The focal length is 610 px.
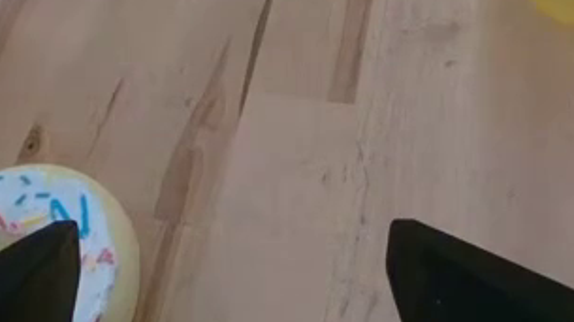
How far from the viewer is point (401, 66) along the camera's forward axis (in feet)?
0.856

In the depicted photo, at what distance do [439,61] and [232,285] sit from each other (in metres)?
0.125

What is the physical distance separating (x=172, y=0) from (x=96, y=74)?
2.04 inches

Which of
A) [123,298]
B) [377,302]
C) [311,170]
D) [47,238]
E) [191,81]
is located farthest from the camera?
[191,81]

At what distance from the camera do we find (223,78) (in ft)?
0.851

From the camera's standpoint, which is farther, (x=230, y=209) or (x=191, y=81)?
(x=191, y=81)

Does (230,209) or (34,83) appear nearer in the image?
(230,209)

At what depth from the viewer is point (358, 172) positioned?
0.238m

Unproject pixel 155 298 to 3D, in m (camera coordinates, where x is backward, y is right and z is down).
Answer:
(-0.214, -0.047, 0.049)

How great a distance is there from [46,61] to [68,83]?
0.061 ft

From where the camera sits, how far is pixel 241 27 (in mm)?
272

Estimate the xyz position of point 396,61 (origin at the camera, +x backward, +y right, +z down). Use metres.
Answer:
(-0.262, 0.044, -0.042)

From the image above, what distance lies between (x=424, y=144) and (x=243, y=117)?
7.0cm

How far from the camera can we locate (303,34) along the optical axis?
269 mm

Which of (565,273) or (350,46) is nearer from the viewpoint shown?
(565,273)

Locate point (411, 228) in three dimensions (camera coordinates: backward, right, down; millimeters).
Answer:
(-107, 20, 11)

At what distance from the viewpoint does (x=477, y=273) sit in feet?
0.288

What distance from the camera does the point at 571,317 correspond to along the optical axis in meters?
0.076

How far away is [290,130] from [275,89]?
2.1 centimetres

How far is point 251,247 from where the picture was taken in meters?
0.223

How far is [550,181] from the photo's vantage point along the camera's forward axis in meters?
0.237

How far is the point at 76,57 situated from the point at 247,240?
118 mm

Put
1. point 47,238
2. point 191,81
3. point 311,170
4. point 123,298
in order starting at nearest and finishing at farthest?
1. point 47,238
2. point 123,298
3. point 311,170
4. point 191,81
